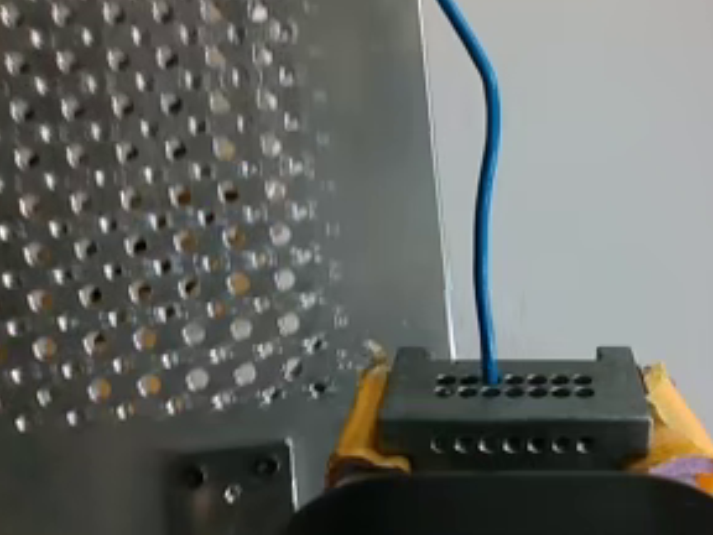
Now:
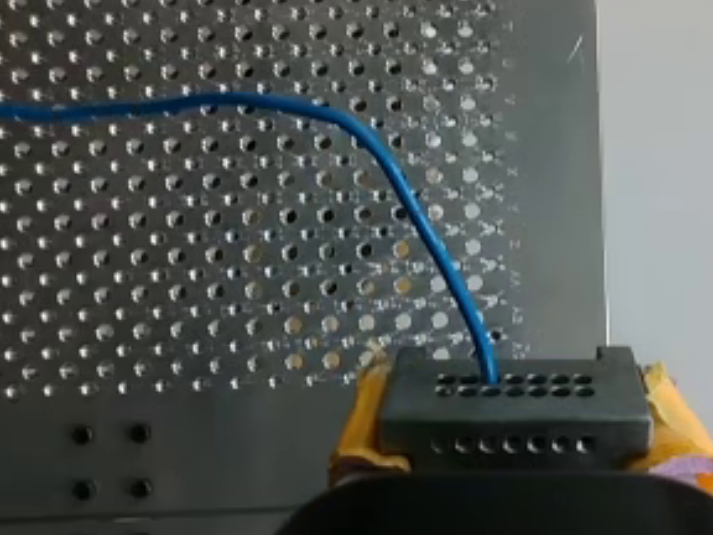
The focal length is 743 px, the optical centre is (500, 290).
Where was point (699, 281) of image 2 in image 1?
[551, 264]
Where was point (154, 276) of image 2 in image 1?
out of view
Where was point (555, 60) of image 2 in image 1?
[368, 11]
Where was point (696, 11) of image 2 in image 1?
out of view
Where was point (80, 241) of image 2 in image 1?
out of view
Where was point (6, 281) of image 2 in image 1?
out of view
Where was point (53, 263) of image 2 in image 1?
out of view
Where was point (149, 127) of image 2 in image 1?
out of view
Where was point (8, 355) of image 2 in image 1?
out of view
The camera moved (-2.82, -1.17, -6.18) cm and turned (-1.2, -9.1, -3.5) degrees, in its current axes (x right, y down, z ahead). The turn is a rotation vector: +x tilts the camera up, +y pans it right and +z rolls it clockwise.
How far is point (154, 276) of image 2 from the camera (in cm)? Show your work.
In image 1: out of view, so can't triangulate
Depth ≈ 40.5 cm
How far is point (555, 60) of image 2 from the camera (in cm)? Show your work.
In image 1: (368, 11)
Lens distortion: small
Without the rotation = (368, 11) rotated by (1.2, 9.1, 3.5) degrees = (504, -7)
Disparity in y = -7 - 60 = -67 px
Pixels from centre = -7 - 290 = -297 px
Depth = (focal length · move down - pixels from centre · move ahead) / disparity = (743 · (-1.17) - (-297) · (-6.18)) / (-67) = (-869.31 - 1835.46) / (-67) = -2704.77 / (-67) = 40.4 cm
